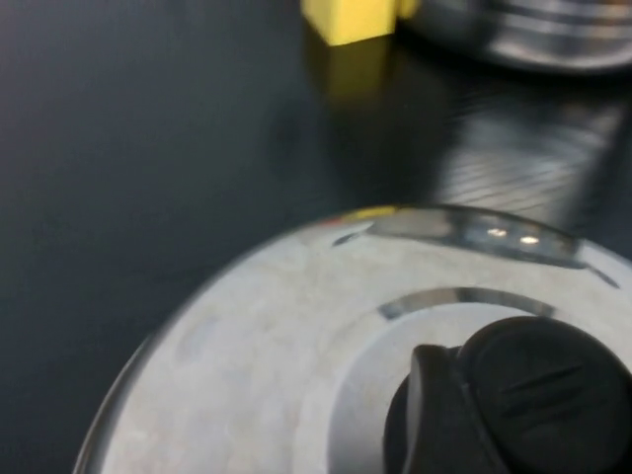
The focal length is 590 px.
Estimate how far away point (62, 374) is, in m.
0.192
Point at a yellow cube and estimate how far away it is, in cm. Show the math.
Pixel: (343, 22)
Opposite edges: (310, 22), (394, 22)
Size in the image = 394 - 310 = 84 px
Real size ≈ 5.0 cm
Depth = focal length * real size / size in the image = 590 * 5.0 / 84 = 35.1 cm
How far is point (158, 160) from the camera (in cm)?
26.7
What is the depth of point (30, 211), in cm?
24.1
